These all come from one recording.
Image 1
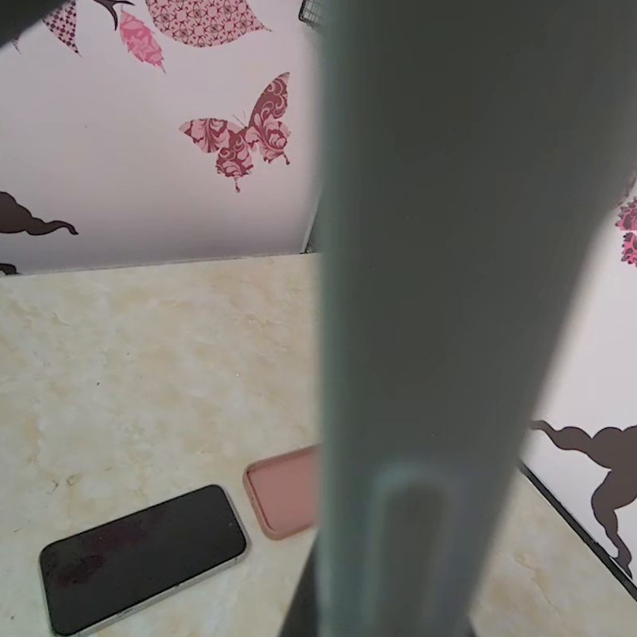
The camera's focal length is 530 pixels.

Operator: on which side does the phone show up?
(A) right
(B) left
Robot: (B)
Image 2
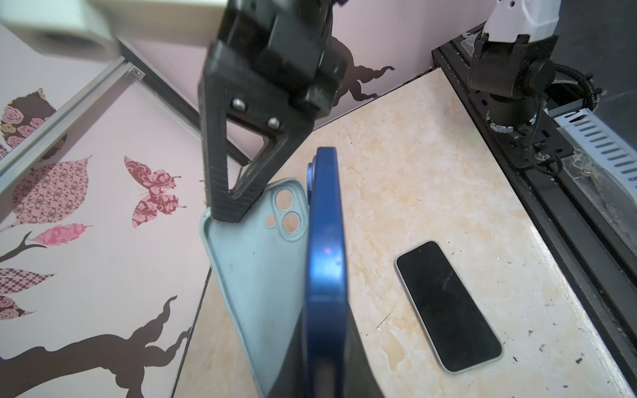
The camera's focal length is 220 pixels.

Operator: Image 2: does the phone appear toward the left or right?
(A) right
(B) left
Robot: (A)
